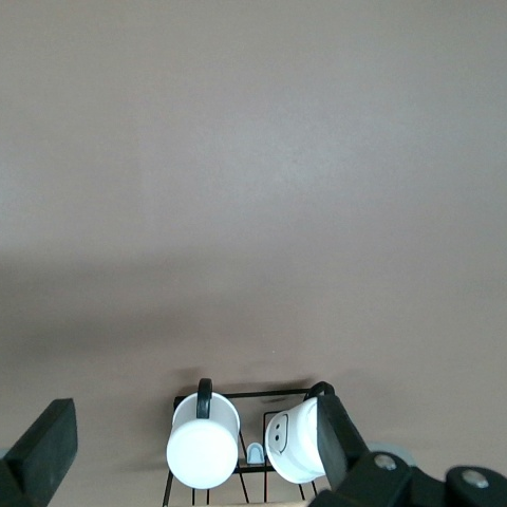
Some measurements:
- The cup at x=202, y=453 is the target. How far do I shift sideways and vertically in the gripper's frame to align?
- left by 1.3 centimeters, down by 21.6 centimeters
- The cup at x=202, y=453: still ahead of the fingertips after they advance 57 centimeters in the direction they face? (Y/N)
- N
